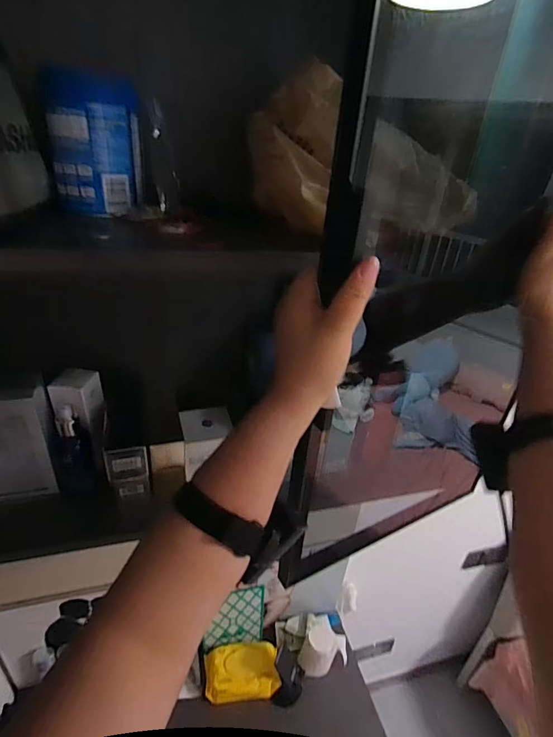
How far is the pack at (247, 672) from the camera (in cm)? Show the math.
Opposite edges: (204, 676), (280, 677)
Physical span ≈ 20.3 cm
Apparent span = √((280 - 204)² + (677 - 676)²) = 76 px
Focal length ≈ 410 px
Depth = focal length × physical span / apparent span = 410 × 20.3 / 76 = 109.5 cm
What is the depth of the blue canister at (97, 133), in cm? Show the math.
Opposite edges: (85, 71), (97, 217)
Physical span ≈ 16.6 cm
Apparent span = √((97 - 85)² + (217 - 71)²) = 146 px
Depth = focal length × physical span / apparent span = 410 × 16.6 / 146 = 46.6 cm
